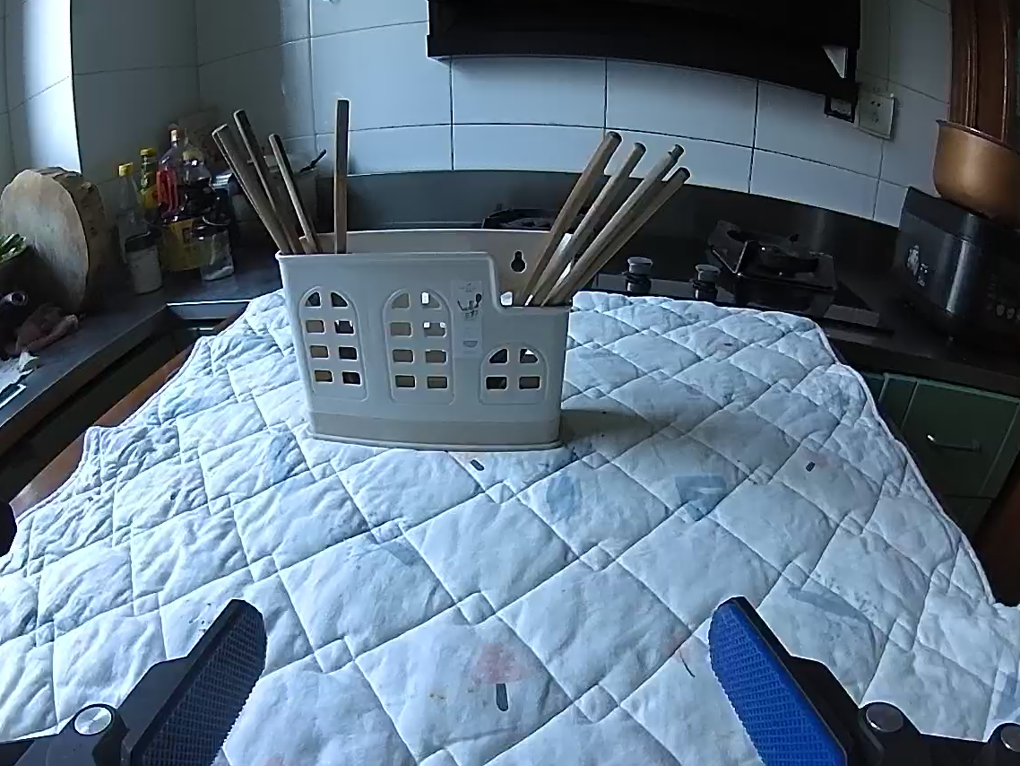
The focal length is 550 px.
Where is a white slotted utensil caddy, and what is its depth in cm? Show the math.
Position in the image: (412, 352)
Opposite edges: (294, 341), (566, 337)
Span in the image = sqrt((566 - 294)^2 + (341 - 337)^2) = 272 px
Real span ≈ 18.5 cm
Depth = focal length * real span / span in the image = 550 * 18.5 / 272 = 37.4 cm
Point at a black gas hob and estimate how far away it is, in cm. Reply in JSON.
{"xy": [751, 270], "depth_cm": 81.9}
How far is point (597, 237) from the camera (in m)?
0.292
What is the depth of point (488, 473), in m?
0.371
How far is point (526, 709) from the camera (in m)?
0.227
